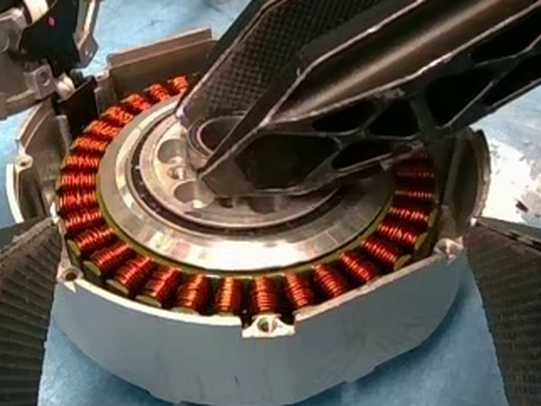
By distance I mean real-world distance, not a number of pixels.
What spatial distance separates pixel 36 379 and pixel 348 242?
0.058 meters

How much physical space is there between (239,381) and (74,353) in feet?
0.141

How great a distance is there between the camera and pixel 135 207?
0.126 meters

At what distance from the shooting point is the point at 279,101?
10.8cm

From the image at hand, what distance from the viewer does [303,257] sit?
11.7 centimetres

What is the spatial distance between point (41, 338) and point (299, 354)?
0.131ft

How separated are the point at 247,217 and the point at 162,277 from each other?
1.9 centimetres

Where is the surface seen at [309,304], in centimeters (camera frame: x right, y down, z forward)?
(0.6, 1.7, 11.1)

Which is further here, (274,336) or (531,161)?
(531,161)

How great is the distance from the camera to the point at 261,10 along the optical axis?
125 millimetres

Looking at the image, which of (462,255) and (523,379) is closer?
(523,379)

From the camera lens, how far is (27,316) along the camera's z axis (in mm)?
87

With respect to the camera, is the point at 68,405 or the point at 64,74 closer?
the point at 68,405

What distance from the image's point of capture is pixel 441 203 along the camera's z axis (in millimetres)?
132

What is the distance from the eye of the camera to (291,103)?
0.353ft

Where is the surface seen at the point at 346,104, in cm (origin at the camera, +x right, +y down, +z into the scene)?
(1.1, -1.5, 10.3)

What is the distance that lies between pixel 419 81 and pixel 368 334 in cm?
4.2

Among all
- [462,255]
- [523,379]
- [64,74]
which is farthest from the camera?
[64,74]

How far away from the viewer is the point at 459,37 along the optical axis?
0.326 ft

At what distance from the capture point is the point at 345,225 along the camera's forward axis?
0.399 feet

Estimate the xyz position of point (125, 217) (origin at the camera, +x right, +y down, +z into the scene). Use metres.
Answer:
(-0.028, 0.003, 0.124)

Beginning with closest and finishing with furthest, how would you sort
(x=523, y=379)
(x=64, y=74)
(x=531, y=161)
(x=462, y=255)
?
(x=523, y=379)
(x=462, y=255)
(x=64, y=74)
(x=531, y=161)
